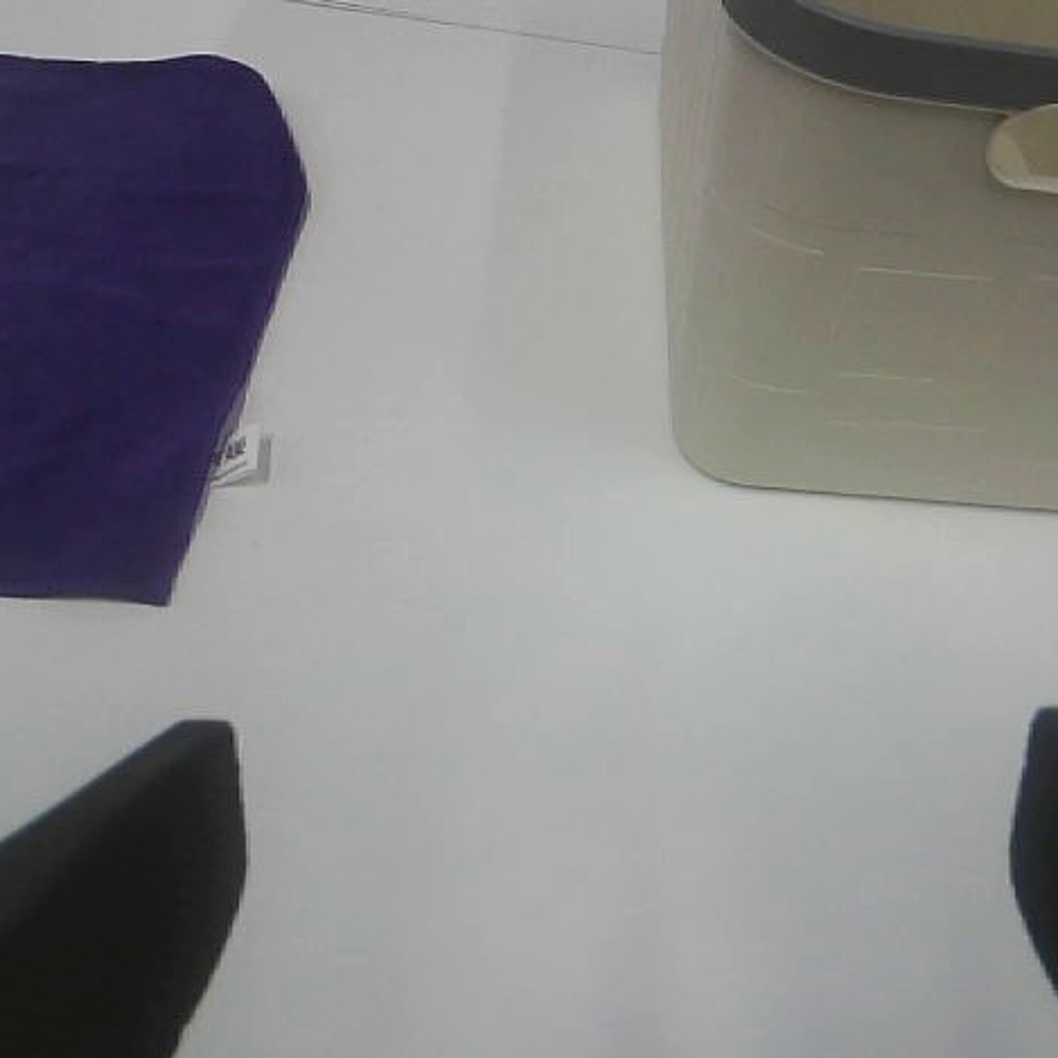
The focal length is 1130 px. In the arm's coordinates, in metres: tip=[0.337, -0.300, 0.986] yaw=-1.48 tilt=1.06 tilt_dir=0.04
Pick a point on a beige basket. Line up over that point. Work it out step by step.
Beige basket: pixel (964, 316)
Going straight down, the gripper lands: below the picture
Gap right in the picture ≈ 0.131 m
Gap up in the picture ≈ 0.237 m
Picture right, in the arm's axes = (cos(yaw), sin(yaw)) = (cos(-1.48), sin(-1.48)) = (0.091, -0.996)
Picture up, in the arm's axes = (-sin(yaw), cos(yaw)) = (0.996, 0.091)
Move = gap right × picture right + gap up × picture up = 0.131 × (0.091, -0.996) + 0.237 × (0.996, 0.091) = (0.248, -0.109) m
Target = tip + move = (0.337, -0.300) + (0.248, -0.109) = (0.585, -0.409) m
Length of the move = √(0.248² + (-0.109)²) = 0.271 m
Already lined up (within 0.02 m)? 0.271 ≥ 0.02, so no
